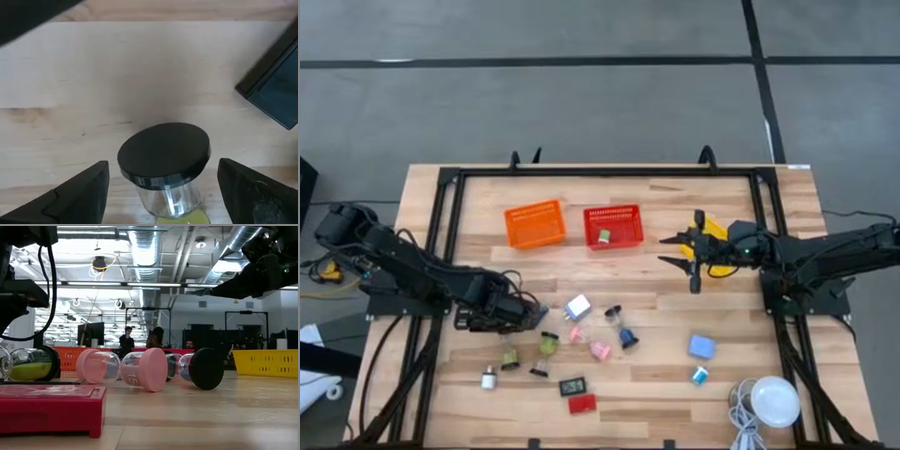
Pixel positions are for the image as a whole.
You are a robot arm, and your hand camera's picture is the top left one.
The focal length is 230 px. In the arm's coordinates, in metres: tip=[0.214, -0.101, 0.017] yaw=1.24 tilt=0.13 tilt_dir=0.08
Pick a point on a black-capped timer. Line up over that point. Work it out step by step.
Black-capped timer: pixel (165, 177)
Where the gripper would land: (166, 170)
Gap right in the image ≈ -0.004 m
Gap up in the image ≈ 0.007 m, after correcting for the viewing angle (in raw pixels, the point is below the landing spot)
Image right, in the arm's axes = (cos(yaw), sin(yaw)) = (cos(1.24), sin(1.24)) = (0.325, 0.946)
Image up, in the arm's axes = (-sin(yaw), cos(yaw)) = (-0.946, 0.325)
Move = gap right · image right + gap up · image up = -0.004 · (0.325, 0.946) + 0.007 · (-0.946, 0.325) = (-0.008, -0.002) m
New position = tip + move = (0.214, -0.101) + (-0.008, -0.002) = (0.206, -0.103) m
Length of the move = √((-0.008)² + (-0.002)²) = 0.008 m
Lined up before moving (within 0.02 m)? 0.008 < 0.02, so yes
